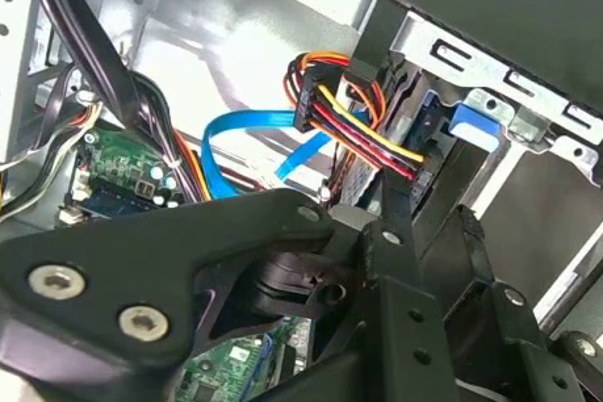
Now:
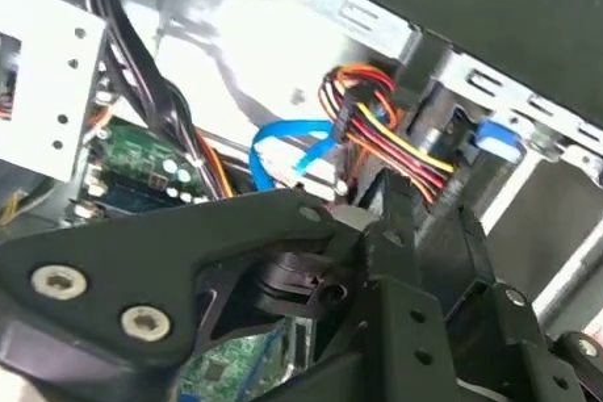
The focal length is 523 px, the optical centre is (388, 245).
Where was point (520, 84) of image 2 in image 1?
[492, 57]
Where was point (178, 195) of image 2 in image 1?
[164, 202]
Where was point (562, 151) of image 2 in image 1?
[552, 144]
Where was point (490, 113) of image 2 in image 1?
[464, 95]
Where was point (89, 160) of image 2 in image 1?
[76, 165]
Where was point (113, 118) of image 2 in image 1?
[99, 121]
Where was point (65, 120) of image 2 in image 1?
out of view
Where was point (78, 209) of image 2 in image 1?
[62, 215]
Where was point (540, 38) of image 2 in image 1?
[512, 1]
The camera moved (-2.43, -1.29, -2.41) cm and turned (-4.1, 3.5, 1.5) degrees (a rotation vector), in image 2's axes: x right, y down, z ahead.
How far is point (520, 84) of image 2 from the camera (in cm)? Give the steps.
Match in image 1: (492, 57)
Lens distortion: small
With the camera's turn undone = (492, 57) rotated by (4.1, -3.5, -1.5) degrees = (456, 13)
Parallax in y = 13 − 84 = -71 px
Pixels from centre = 13 − 245 = -232 px
Depth = (focal length × move down − pixels from centre × move ahead) / parallax = (523 × (-1.29) − (-232) × (-2.41)) / (-71) = (-674.67 − 559.12) / (-71) = -1233.79 / (-71) = 17.4 cm
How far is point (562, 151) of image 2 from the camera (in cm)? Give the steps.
Match in image 1: (552, 144)
Lens distortion: small
With the camera's turn undone = (552, 144) rotated by (4.1, -3.5, -1.5) degrees = (517, 103)
Parallax in y = 103 − 151 = -48 px
Pixels from centre = 103 − 245 = -142 px
Depth = (focal length × move down − pixels from centre × move ahead) / parallax = (523 × (-1.29) − (-142) × (-2.41)) / (-48) = (-674.67 − 342.22) / (-48) = -1016.89 / (-48) = 21.2 cm
